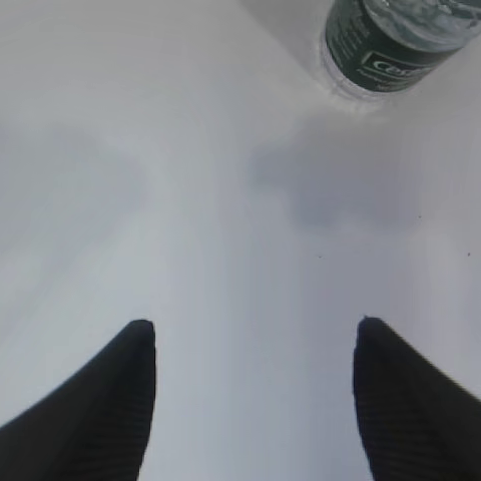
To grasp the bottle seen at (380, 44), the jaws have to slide right.
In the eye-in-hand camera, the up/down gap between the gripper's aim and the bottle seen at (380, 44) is 0.068 meters up.
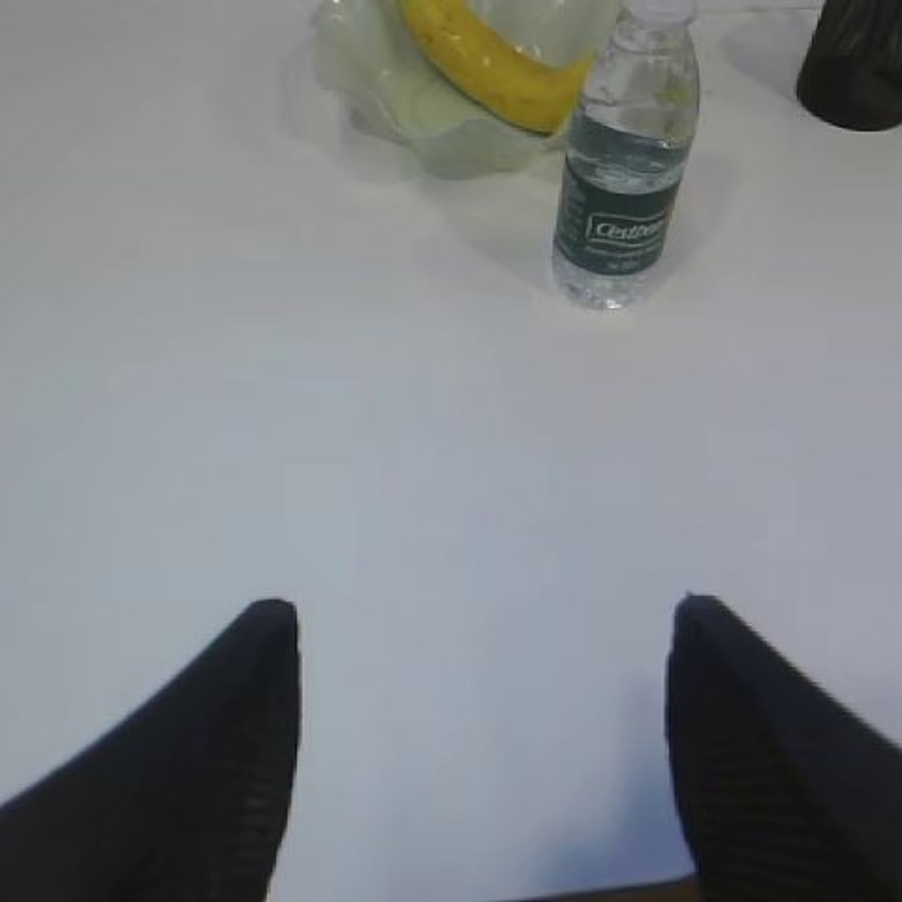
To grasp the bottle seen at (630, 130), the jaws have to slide right.
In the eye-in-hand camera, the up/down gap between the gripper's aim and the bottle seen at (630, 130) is 0.044 meters up.
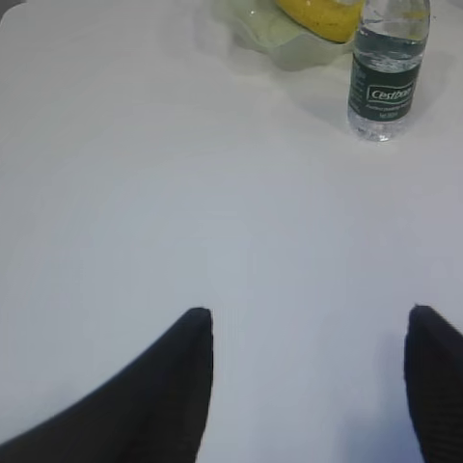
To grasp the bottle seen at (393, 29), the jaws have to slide right.
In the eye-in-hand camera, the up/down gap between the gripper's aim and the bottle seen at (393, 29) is 0.075 meters up.
